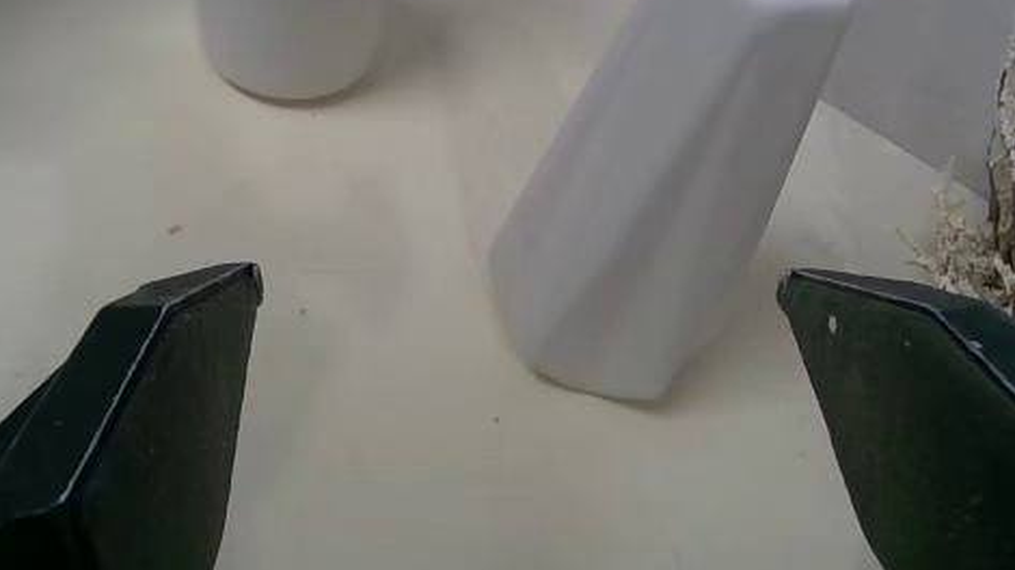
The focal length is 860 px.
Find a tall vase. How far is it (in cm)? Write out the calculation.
Position in the image: (620, 255)
Edge pixels: (576, 102), (773, 200)
Size in the image = √((773 − 576)² + (200 − 102)²) = 220 px
Real size ≈ 6.0 cm
Depth = focal length × real size ÷ size in the image = 860 × 6.0 ÷ 220 = 23.5 cm
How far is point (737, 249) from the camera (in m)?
0.244
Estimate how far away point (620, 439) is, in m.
0.274
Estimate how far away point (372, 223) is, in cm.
31.2
